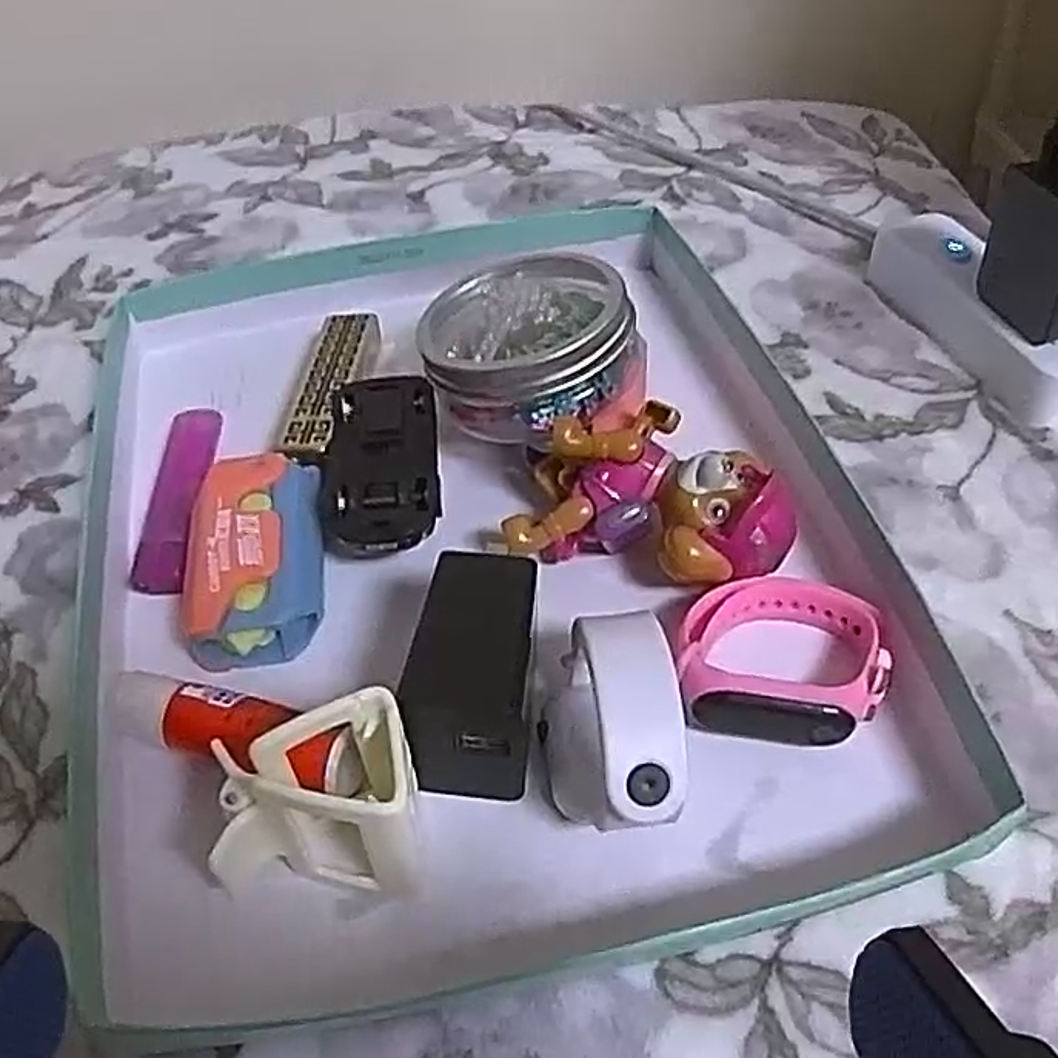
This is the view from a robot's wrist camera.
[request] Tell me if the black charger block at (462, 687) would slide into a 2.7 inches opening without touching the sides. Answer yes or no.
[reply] Yes
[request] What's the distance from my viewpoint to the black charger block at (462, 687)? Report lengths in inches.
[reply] 9
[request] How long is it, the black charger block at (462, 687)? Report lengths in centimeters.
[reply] 6
